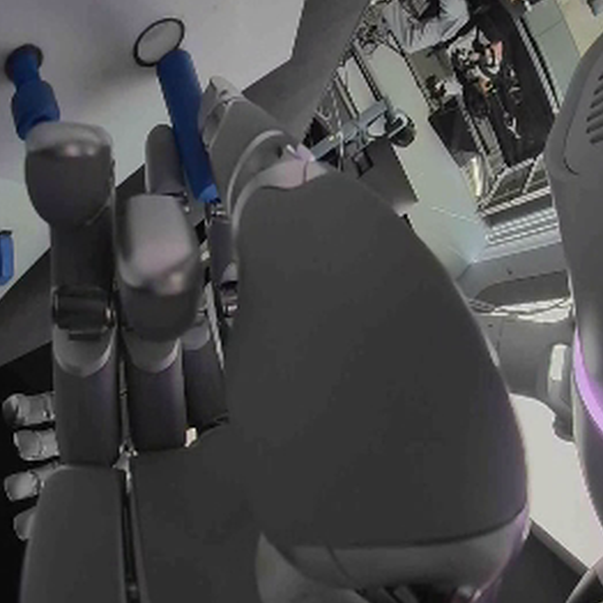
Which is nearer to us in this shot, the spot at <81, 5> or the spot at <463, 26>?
the spot at <81, 5>
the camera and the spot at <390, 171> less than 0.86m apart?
no
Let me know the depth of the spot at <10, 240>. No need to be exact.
0.1m
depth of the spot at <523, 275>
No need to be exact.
3.2m
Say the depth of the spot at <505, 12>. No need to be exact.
1.6m
